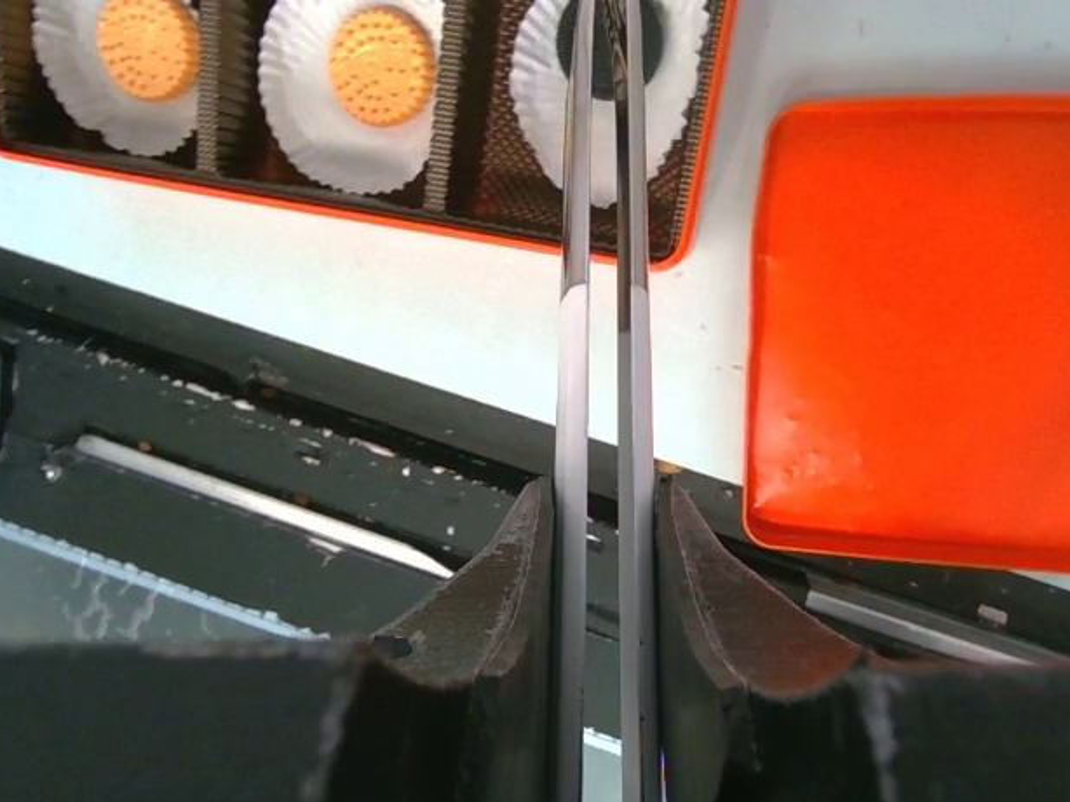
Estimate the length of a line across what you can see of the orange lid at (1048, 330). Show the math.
Actual size ≈ 21.0 cm
Opposite edges: (1048, 98), (1048, 569)
Size in pixels = 569 - 98 = 471 px
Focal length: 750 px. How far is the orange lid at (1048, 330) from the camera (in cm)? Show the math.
Distance from the camera = focal length × actual size / size in pixels = 750 × 21.0 / 471 = 33.4 cm
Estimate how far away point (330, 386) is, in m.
0.395
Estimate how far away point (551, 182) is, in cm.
33.7
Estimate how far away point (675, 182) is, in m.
0.313
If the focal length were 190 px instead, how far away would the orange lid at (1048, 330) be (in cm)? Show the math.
Distance from the camera = focal length × actual size / size in pixels = 190 × 21.0 / 471 = 8.5 cm
